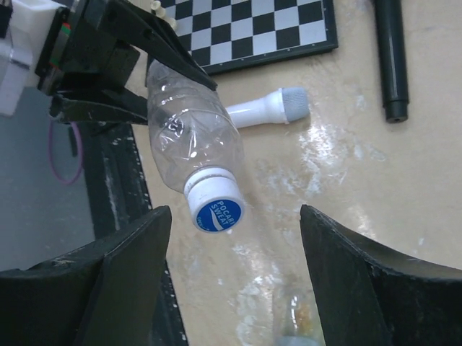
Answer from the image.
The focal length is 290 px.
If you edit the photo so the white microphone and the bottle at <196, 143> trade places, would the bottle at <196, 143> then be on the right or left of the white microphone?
right

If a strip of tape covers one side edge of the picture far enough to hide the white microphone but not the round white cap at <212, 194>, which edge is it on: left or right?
right

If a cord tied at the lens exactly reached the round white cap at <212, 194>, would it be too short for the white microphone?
yes

